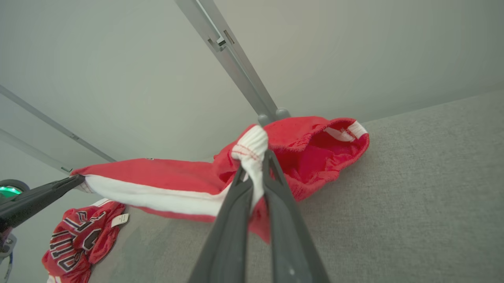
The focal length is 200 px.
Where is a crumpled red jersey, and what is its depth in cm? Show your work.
Pixel: (78, 239)
Edge pixels: (57, 225), (106, 255)
Span in pixels = √((106 − 57)² + (255 − 225)²) = 57 px
Real span ≈ 10.6 cm
Depth = focal length × real span / span in pixels = 200 × 10.6 / 57 = 37.2 cm
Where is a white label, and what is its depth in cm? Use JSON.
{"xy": [120, 219], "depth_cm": 39.9}
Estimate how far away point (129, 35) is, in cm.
51.0
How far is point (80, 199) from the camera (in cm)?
82.0
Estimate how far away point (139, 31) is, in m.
0.496
